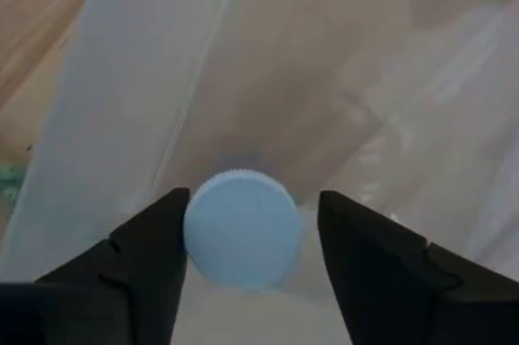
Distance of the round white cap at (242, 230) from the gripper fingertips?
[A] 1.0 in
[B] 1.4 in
A
